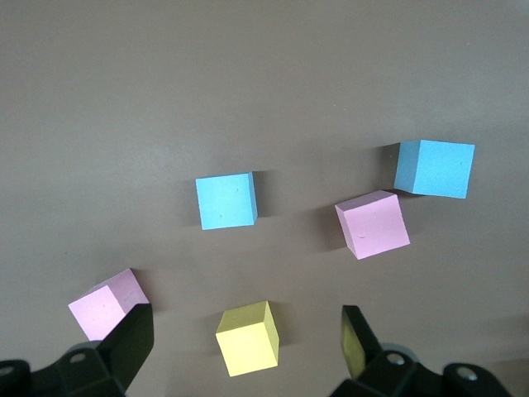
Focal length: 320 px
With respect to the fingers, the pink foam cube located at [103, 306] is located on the left.
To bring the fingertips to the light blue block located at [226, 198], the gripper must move 4 centimeters left, 5 centimeters up and 21 centimeters forward.
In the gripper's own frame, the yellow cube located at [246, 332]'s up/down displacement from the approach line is 11 centimeters down.
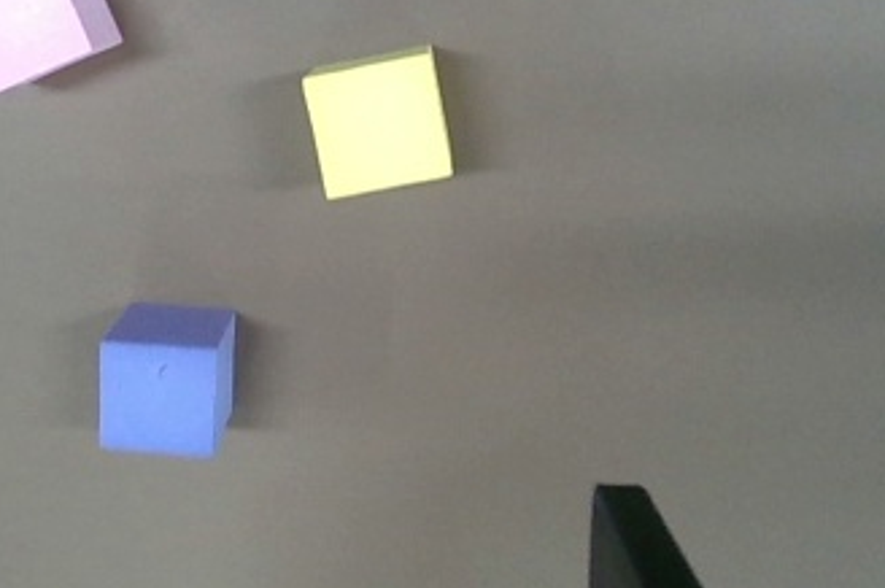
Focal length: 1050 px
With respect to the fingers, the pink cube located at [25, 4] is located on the left.
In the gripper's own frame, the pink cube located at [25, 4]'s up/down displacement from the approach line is 10 centimeters up.
